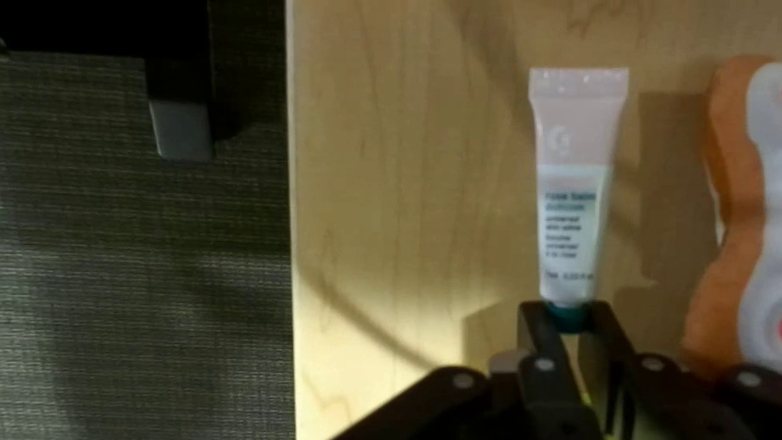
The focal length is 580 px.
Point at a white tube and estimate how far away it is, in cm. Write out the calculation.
Pixel: (577, 191)
Opposite edges: (578, 69), (578, 304)
Apparent span = 304 - 69 = 235 px
Actual span ≈ 6.0 cm
Distance from the camera = focal length * actual span / apparent span = 580 * 6.0 / 235 = 14.8 cm
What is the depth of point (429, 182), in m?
0.18
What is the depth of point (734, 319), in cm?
13.3
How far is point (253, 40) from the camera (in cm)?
87.4
